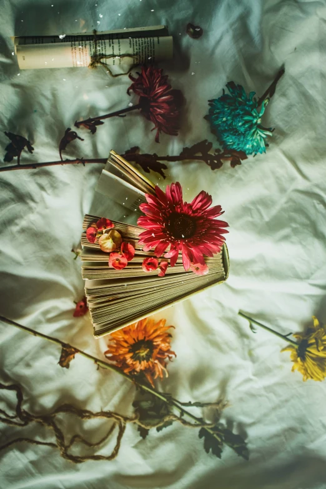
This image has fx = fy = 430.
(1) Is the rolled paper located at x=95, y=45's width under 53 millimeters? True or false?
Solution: True
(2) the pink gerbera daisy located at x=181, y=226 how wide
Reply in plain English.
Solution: I'd say 92 millimeters.
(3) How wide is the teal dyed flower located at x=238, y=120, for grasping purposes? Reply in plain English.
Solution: I'd put it at 85 millimeters.
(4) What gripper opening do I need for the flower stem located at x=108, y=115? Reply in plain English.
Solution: I'd say 6 millimeters.
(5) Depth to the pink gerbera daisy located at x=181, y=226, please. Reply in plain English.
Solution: Approximately 448 millimeters.
